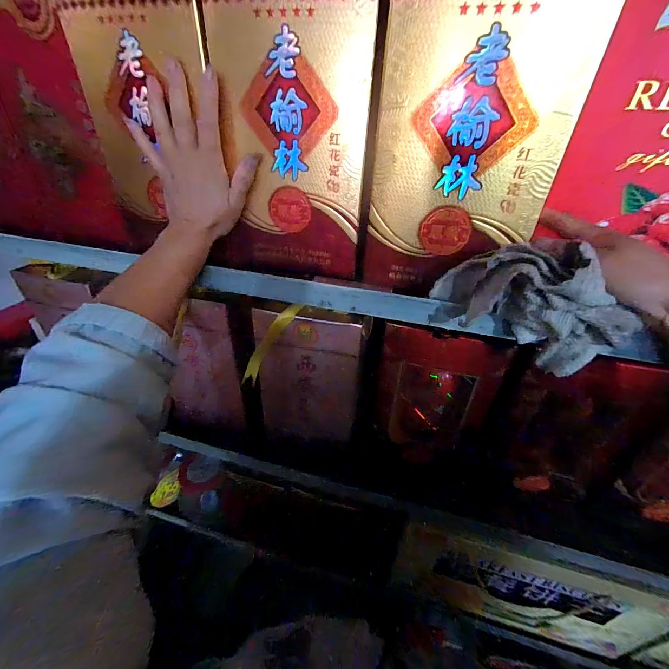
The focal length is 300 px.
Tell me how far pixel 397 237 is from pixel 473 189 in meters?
0.08

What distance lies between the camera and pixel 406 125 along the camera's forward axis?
0.810ft

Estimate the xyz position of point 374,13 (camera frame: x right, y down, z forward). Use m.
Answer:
(0.031, -0.245, 0.223)

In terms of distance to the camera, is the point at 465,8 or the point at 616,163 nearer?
the point at 465,8

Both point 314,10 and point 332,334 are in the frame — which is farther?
point 332,334

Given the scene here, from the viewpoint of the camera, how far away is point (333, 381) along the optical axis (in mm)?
408

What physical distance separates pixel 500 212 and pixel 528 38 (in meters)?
0.12

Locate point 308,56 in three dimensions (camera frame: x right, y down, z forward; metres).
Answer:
(-0.021, -0.231, 0.244)

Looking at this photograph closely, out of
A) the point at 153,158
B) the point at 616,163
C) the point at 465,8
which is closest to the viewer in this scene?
the point at 465,8

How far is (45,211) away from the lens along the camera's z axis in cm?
57.8

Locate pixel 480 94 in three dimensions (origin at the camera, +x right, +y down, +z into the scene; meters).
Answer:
(0.111, -0.182, 0.222)

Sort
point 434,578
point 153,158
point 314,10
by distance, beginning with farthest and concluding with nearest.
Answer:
point 434,578 > point 153,158 > point 314,10

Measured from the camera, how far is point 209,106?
0.28 m

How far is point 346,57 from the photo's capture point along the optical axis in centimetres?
23.9

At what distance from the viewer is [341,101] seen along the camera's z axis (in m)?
0.26

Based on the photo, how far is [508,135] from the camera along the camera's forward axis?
0.23 metres

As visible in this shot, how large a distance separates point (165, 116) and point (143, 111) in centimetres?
4.1

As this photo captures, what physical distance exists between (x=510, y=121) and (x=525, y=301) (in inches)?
5.46

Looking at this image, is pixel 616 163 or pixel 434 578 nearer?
pixel 616 163

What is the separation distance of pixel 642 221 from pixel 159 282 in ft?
1.45

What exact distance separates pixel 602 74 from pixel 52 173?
798 mm

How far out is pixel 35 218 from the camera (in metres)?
0.56

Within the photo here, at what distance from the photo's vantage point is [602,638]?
52.8 cm
